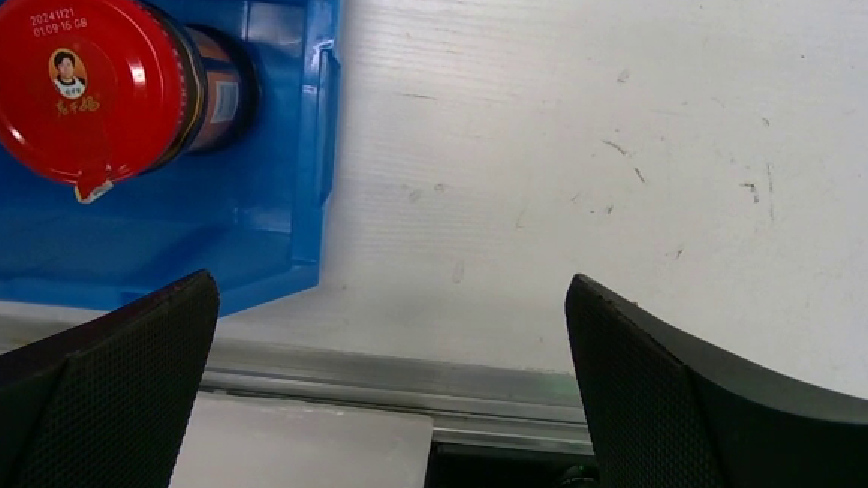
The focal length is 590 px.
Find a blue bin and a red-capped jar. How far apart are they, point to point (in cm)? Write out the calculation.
Blue bin: at (237, 213), depth ~ 33.5 cm
Red-capped jar: at (96, 87), depth ~ 18.7 cm
Offset in the image plane ~ 3.8 cm
Depth offset = 33.5 - 18.7 = 14.8 cm
Distance = sqrt(offset in the image plane**2 + depth offset**2) = sqrt(3.8**2 + 14.8**2) = 15.3 cm
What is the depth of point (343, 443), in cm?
36.3
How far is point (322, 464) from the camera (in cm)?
36.5
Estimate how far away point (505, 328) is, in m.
0.35
